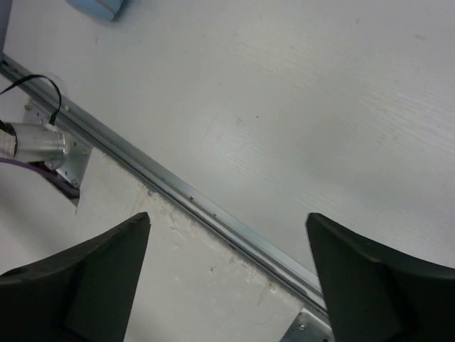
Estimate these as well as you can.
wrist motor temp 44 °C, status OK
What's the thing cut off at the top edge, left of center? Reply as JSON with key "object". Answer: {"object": "light blue object, partly out of view"}
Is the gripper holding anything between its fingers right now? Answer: No, there's nothing between the fingers.
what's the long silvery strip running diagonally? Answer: a metal rail
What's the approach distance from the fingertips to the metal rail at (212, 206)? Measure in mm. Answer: 144 millimeters
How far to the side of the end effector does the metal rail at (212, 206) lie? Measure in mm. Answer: left by 23 millimeters
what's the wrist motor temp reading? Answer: 44 °C
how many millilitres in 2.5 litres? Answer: 2500 mL
